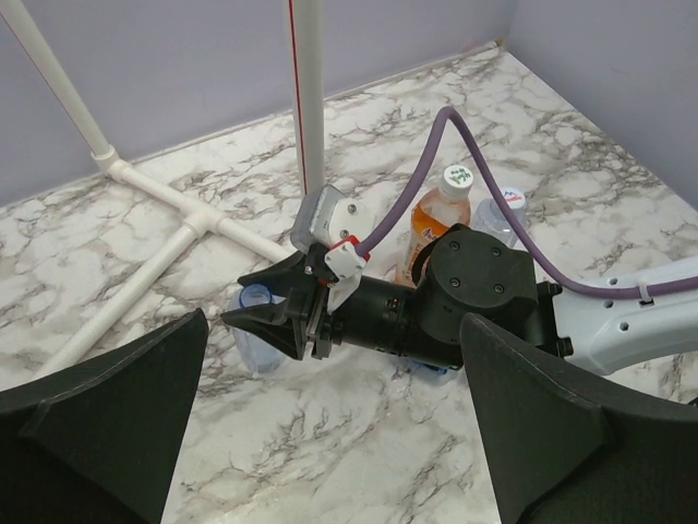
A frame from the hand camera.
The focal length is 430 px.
> how far r the fingers from the vertical pipe at <303, 55>
A: 113 millimetres
B: 218 millimetres
B
> Measure how far the white cap at <456, 180> is from the gripper's fingertips.
A: 140 millimetres
B: 67 millimetres
C: 294 millimetres
D: 617 millimetres
C
> Left or right: which way must the jaws travel to line up with the bottle at <442, 207>?
A: right
B: left
A
